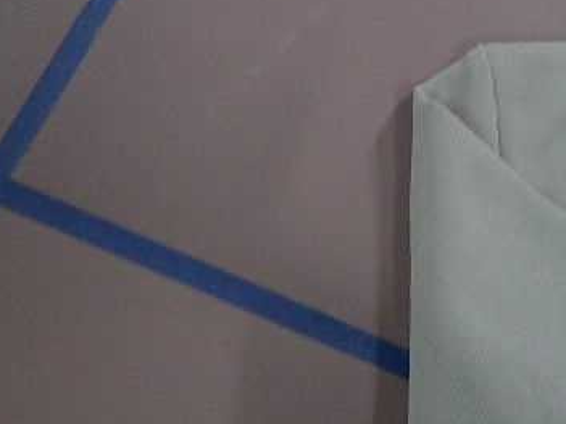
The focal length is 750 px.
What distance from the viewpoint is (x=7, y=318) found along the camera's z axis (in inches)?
10.52

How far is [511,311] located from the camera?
0.929ft

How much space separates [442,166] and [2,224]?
0.537ft

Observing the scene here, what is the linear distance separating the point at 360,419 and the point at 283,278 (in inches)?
2.26

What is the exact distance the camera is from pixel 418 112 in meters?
0.30

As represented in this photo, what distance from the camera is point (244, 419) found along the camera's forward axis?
0.27 meters

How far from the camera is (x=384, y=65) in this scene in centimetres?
30.7

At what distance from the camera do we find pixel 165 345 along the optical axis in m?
0.27

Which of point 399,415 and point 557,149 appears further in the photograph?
point 557,149

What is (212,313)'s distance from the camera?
0.28 meters

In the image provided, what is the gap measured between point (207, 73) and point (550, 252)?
0.15 m

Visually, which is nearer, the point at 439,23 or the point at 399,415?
the point at 399,415

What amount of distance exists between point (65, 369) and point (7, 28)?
129mm

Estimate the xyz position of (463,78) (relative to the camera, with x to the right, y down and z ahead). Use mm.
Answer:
(76, -57, 309)

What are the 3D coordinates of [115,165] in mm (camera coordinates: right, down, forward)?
(-61, -17, 284)

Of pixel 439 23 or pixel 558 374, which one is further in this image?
pixel 439 23

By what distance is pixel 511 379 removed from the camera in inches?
10.81

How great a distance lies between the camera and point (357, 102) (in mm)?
301

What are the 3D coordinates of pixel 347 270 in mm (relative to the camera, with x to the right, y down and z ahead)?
(24, 22, 283)

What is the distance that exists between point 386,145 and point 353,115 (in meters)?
0.02

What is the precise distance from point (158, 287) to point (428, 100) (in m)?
0.13
